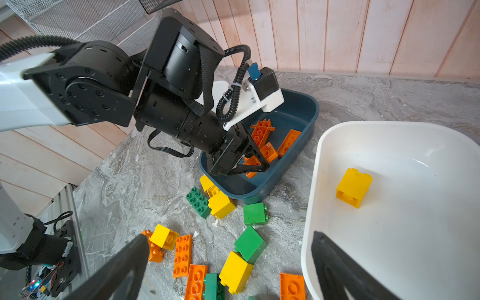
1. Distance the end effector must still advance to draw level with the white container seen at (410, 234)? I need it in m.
0.082
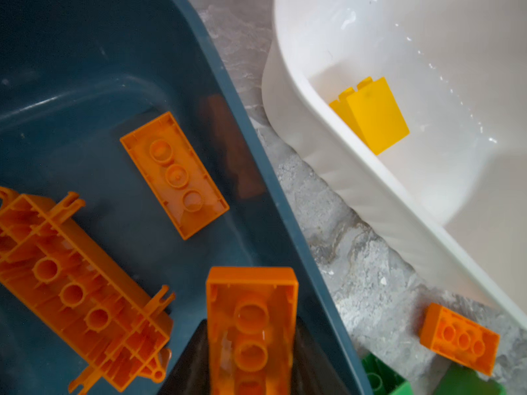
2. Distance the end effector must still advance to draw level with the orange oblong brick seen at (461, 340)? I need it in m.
0.048
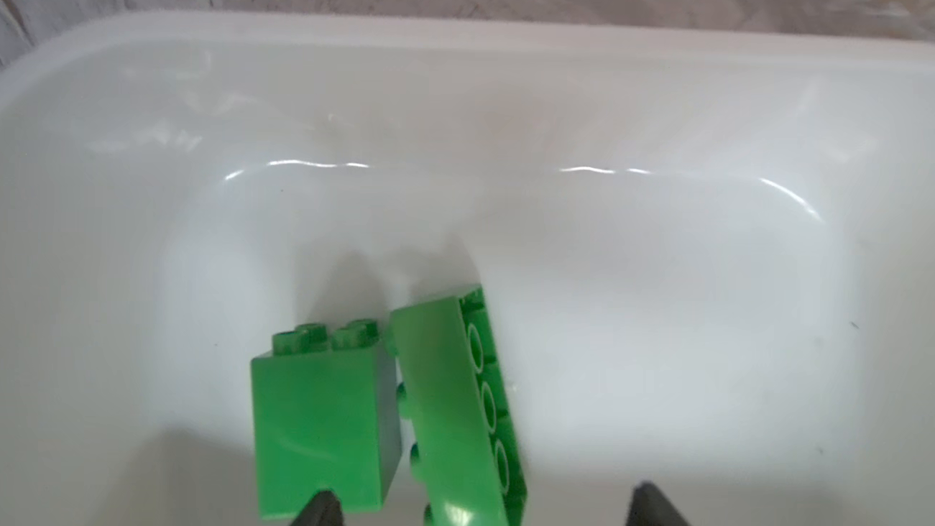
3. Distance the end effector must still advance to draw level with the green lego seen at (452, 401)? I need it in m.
0.032
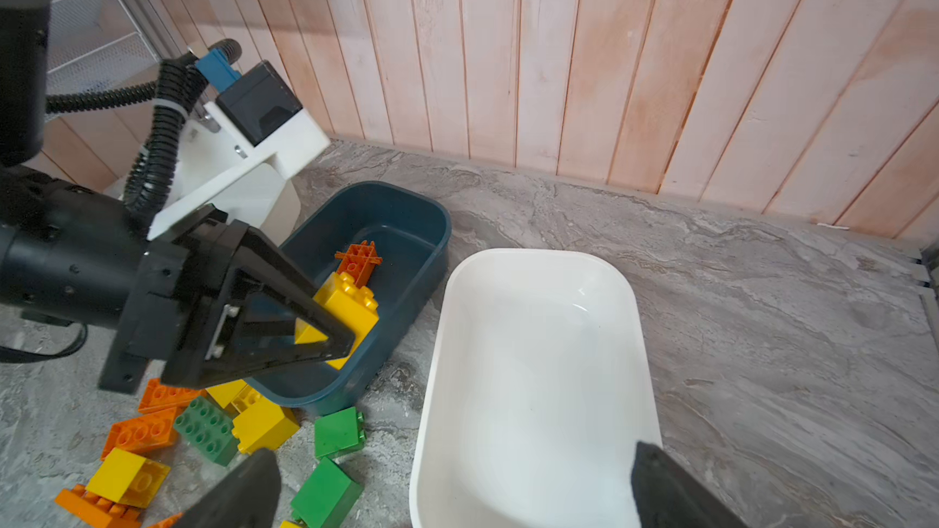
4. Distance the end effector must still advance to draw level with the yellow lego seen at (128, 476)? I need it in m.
0.137
